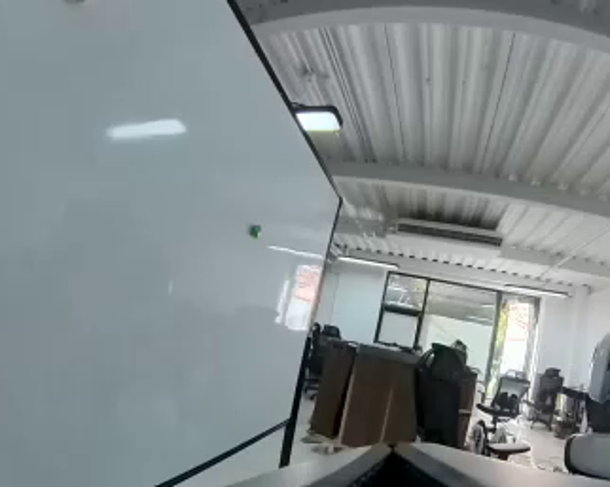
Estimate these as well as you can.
Input: How far back from the lens is pixel 241,82?
Output: 2.0 feet.
Input: Is it pixel 385,63 or pixel 362,110 that's farther from the camera?
Output: Pixel 362,110.
Input: At what distance from the camera does pixel 436,46 appear?
Output: 5.1 feet.
